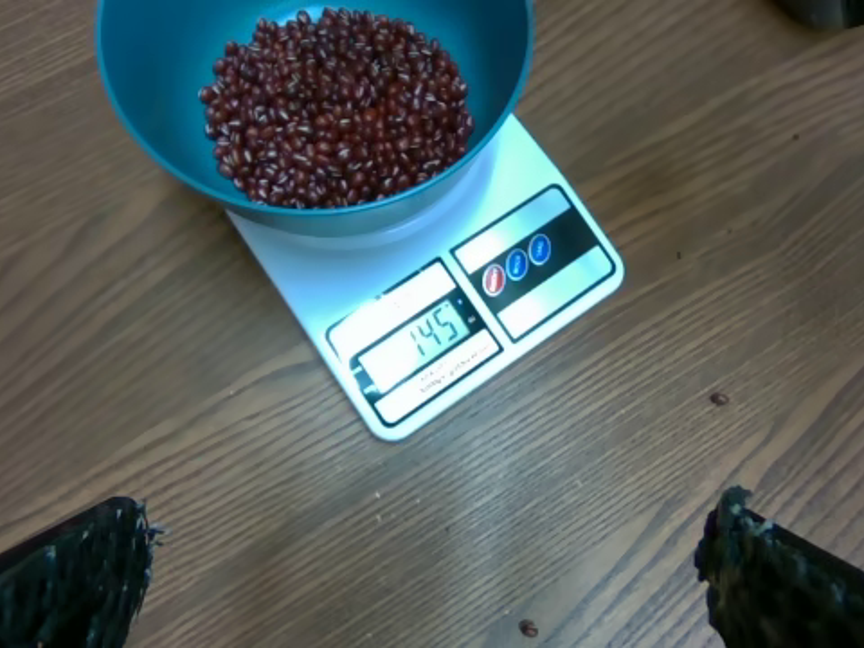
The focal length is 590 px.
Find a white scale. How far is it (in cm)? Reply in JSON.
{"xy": [425, 299], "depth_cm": 28.4}
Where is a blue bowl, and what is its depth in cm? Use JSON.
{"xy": [162, 36], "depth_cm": 24.8}
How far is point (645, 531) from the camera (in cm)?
28.1
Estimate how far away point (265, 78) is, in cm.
27.3
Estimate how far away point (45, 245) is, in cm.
30.4
